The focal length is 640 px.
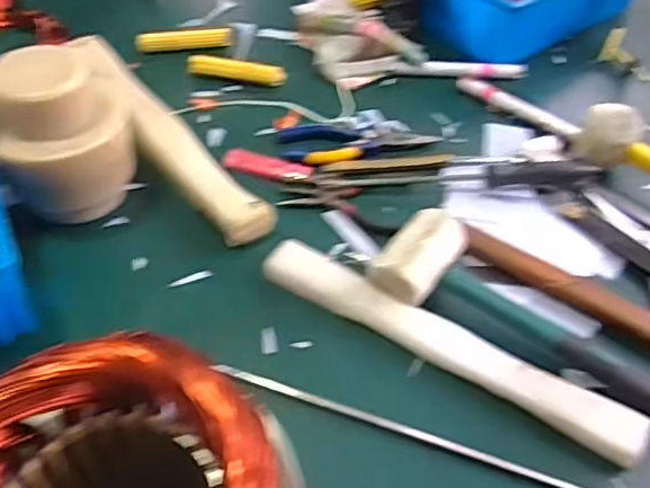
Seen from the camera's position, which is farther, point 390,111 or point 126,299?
point 390,111

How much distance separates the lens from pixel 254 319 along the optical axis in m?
0.497

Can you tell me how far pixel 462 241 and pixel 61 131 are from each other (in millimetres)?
327

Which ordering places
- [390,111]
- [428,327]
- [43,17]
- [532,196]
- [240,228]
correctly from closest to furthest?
[428,327], [240,228], [532,196], [390,111], [43,17]

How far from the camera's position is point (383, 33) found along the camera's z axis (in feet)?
2.378

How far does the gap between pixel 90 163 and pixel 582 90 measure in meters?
0.571

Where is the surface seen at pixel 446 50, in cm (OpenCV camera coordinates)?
(14.9, -23.7, 79.8)

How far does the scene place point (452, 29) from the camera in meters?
0.775

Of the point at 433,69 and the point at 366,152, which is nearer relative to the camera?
the point at 366,152

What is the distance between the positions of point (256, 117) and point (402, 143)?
0.154 metres

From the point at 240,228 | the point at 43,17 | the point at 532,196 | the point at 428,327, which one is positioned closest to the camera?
the point at 428,327

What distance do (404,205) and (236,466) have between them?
15.36 inches

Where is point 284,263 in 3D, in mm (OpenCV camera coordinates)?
(-32, 16, 512)

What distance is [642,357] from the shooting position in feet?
1.569

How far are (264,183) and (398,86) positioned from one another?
0.216 metres

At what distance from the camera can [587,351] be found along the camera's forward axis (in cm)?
47.0

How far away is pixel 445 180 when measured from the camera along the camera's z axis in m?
0.610

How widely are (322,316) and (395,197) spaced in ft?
0.519

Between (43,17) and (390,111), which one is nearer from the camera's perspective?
(390,111)

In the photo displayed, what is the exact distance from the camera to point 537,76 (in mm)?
785

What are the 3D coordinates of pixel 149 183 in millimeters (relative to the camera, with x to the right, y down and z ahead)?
(-165, -57, 608)

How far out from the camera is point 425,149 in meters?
0.649

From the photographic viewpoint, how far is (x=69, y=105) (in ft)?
1.662
